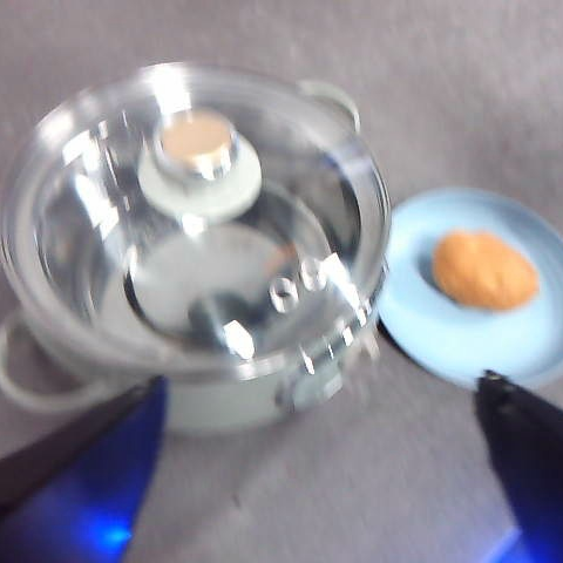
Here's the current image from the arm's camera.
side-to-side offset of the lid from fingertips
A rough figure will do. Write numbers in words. left: eight centimetres
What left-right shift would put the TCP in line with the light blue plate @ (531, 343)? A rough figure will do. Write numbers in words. right: eighteen centimetres
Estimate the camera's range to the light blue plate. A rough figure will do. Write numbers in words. forty-seven centimetres
